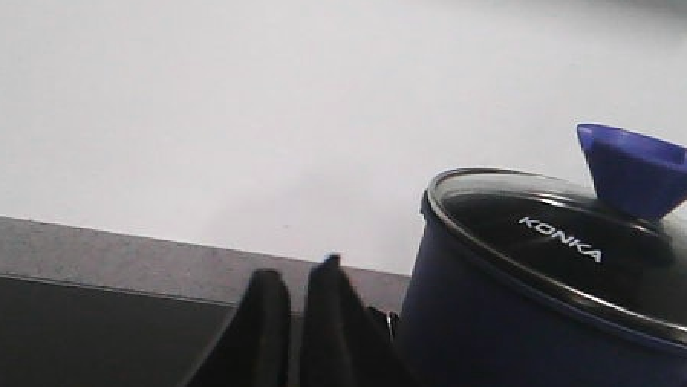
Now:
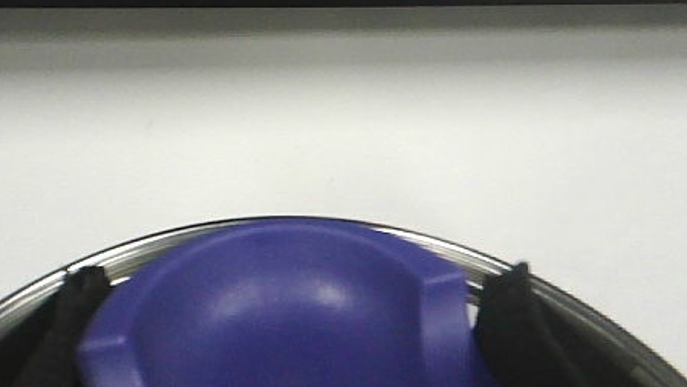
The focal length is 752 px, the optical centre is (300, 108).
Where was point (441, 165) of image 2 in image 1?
[460, 48]
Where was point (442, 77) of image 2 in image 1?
out of view
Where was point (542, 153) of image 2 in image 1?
[538, 58]
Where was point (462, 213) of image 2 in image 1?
[469, 91]
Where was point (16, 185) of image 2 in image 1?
out of view
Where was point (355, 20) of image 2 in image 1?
out of view
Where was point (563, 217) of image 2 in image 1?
[545, 116]
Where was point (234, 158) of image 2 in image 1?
out of view
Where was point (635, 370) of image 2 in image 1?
on the gripper
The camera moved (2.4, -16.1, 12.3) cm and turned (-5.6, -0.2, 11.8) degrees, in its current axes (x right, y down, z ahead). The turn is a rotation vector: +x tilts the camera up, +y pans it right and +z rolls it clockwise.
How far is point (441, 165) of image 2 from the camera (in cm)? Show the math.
Match in image 1: (460, 48)
Lens distortion: small
With the camera's turn undone = (460, 48) rotated by (5.6, 0.2, -11.8) degrees = (442, -59)
Shift in y = -59 - 165 = -224 px
Pixels from centre = -59 - 108 = -167 px
Depth = (focal length * move down - pixels from centre * move ahead) / shift = (752 * (-16.1) - (-167) * 12.3) / (-224) = (-12107.2 - (-2054.1)) / (-224) = -10053.1 / (-224) = 44.9 cm
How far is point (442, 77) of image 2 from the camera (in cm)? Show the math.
Match in image 1: out of view, so can't triangulate
Depth ~ 43.4 cm
